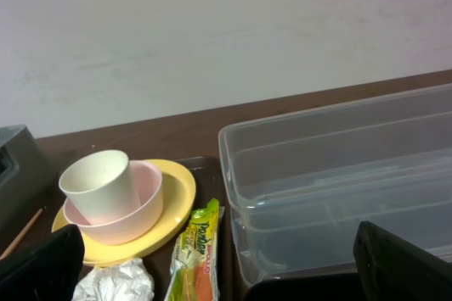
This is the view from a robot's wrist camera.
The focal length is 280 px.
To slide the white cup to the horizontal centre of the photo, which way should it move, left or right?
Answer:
Right
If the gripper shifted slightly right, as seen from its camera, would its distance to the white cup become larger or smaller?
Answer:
Larger
